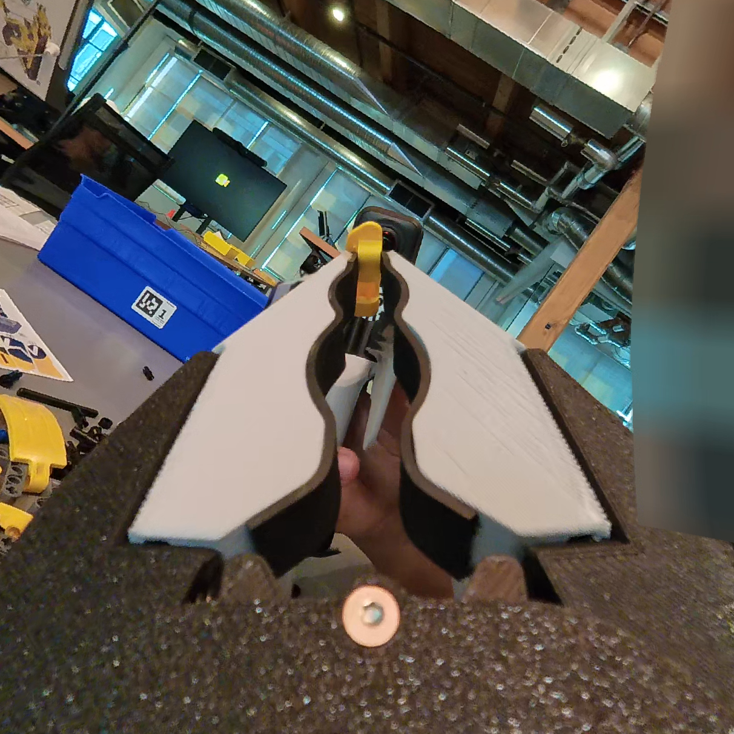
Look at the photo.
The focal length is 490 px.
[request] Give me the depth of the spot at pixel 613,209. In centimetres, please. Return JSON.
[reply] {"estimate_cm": 288.9}
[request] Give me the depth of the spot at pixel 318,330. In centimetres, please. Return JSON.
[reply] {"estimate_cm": 10.0}
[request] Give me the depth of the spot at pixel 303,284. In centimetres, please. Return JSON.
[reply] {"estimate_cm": 11.4}
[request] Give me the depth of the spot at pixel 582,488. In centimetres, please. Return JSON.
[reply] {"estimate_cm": 7.2}
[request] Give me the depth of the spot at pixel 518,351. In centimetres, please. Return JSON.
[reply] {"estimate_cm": 9.6}
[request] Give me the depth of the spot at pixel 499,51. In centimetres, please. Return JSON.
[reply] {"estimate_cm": 252.6}
